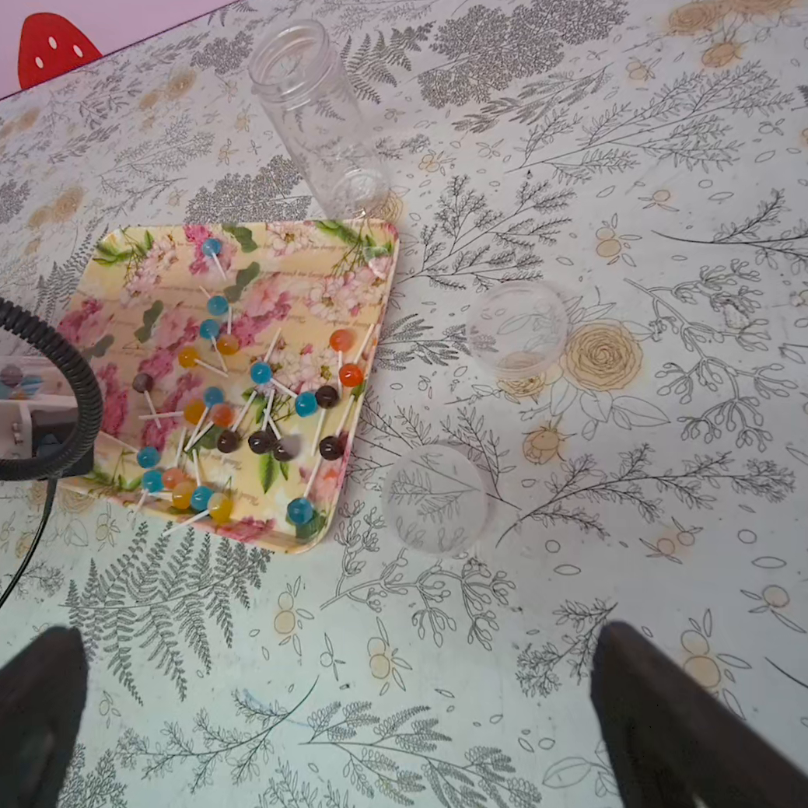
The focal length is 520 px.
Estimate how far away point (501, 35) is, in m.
0.42
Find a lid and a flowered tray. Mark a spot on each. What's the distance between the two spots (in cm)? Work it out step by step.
Lid: pixel (516, 320), depth ≈ 31.3 cm
Flowered tray: pixel (304, 281), depth ≈ 38.6 cm
Difference in the image plane ≈ 13.5 cm
Depth difference = 38.6 − 31.3 = 7.3 cm
Total distance = √(difference in the image plane² + depth difference²) = √(13.5² + 7.3²) = 15.3 cm
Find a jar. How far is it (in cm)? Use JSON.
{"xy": [304, 90], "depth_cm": 30.3}
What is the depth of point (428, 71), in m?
0.43
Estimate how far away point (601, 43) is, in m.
0.38
